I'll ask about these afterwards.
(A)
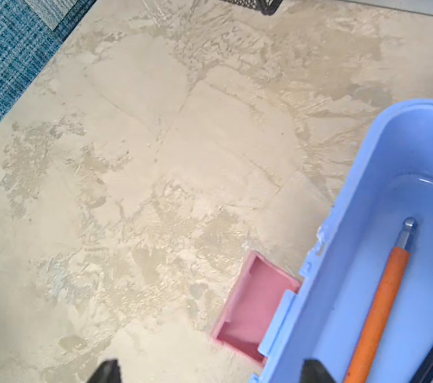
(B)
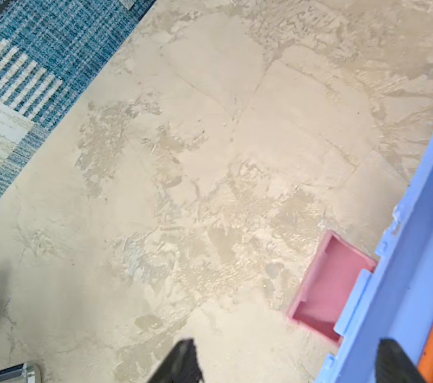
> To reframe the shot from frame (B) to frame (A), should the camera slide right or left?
right
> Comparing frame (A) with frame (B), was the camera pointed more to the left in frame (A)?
no
